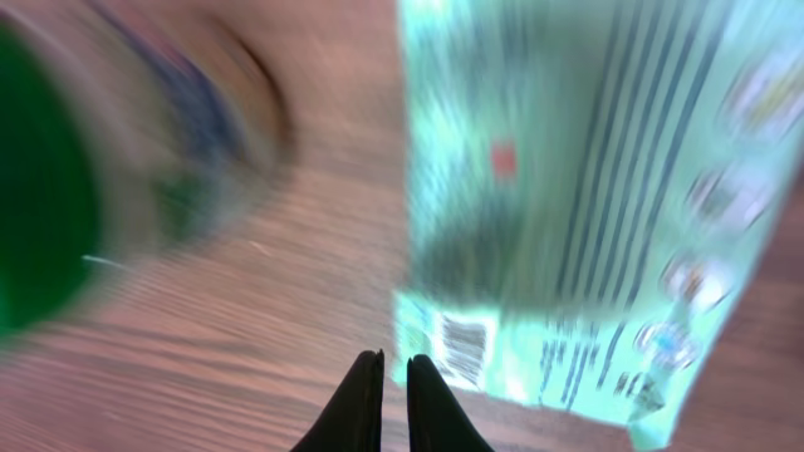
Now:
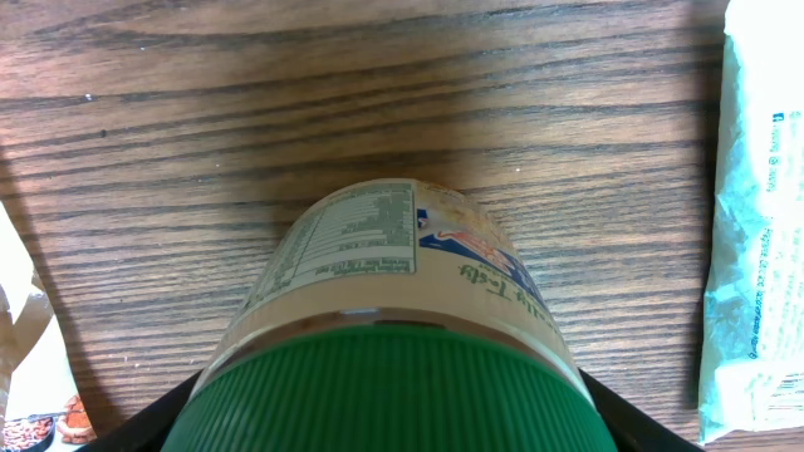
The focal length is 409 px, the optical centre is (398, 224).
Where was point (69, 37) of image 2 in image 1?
out of view
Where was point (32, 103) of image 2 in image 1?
out of view
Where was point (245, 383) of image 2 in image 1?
on the gripper
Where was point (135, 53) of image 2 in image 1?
out of view
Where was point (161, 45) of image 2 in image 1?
out of view
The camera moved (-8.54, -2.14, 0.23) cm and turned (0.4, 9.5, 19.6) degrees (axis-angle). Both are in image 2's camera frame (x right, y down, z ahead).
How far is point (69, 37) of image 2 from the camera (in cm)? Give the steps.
Match in image 1: out of view, so can't triangulate
Estimated depth ≈ 9.3 cm
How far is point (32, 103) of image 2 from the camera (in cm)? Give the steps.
Match in image 1: out of view, so can't triangulate
Estimated depth ≈ 9.9 cm
